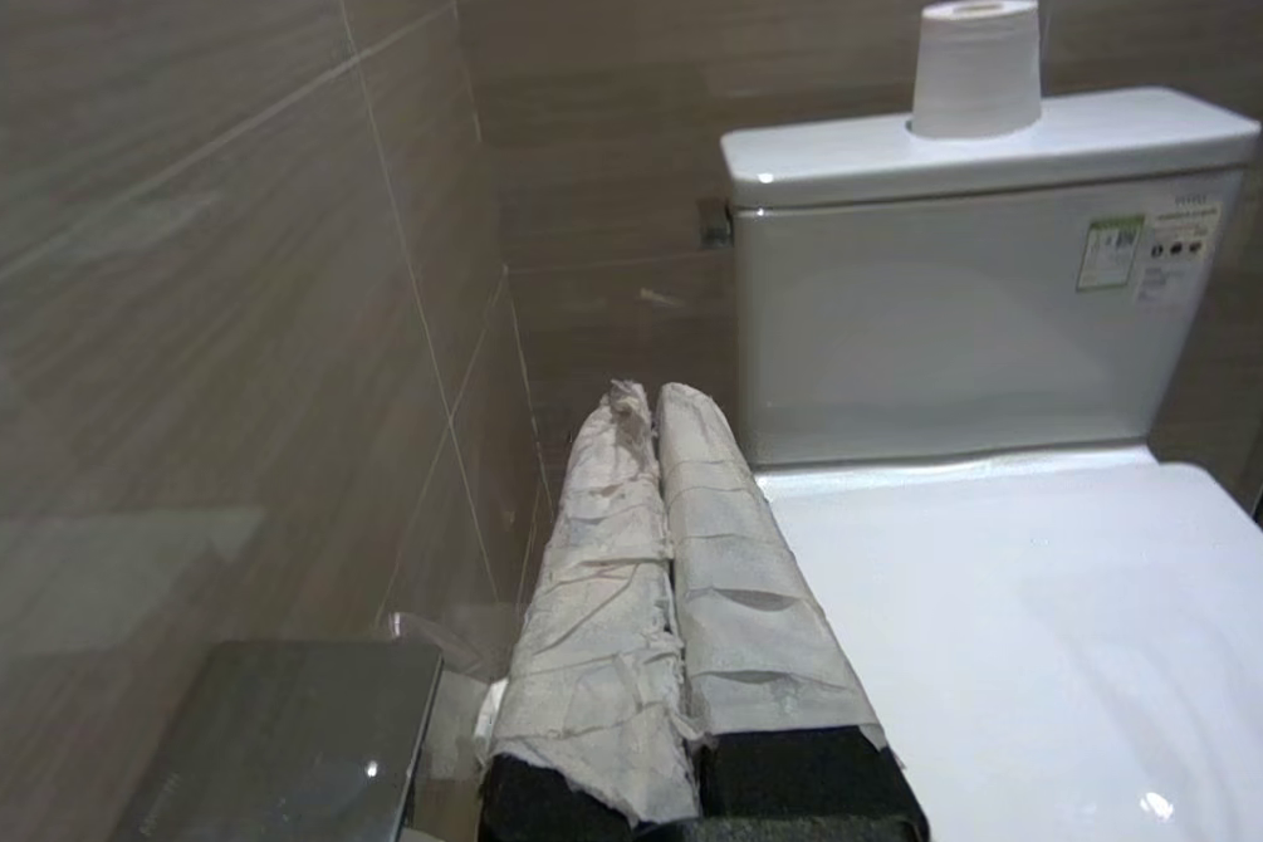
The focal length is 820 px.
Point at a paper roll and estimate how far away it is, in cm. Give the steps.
Location: (975, 71)
Edge pixels: (916, 69), (1039, 69)
Apparent span = 1039 - 916 = 123 px
Physical span ~ 9.9 cm
Depth = focal length * physical span / apparent span = 820 * 9.9 / 123 = 66.0 cm
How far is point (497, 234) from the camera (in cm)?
98.4
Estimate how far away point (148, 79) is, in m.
0.341
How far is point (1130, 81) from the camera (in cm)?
83.8
